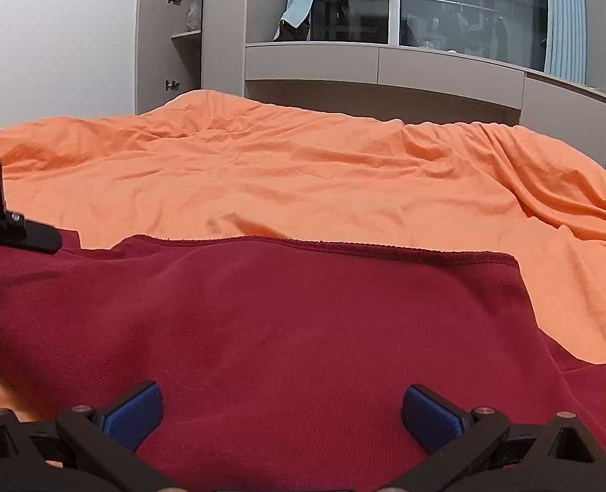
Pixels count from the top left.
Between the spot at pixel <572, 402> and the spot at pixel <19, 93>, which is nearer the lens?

spot at pixel <572, 402>

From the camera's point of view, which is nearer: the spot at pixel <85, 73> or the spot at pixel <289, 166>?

spot at pixel <289, 166>

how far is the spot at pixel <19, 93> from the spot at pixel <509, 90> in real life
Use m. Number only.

2.18

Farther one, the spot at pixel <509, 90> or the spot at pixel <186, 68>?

spot at pixel <186, 68>

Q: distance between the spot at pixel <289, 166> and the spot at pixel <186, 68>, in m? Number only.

1.87

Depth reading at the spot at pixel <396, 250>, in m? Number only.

0.32

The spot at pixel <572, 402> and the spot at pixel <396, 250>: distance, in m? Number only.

0.20

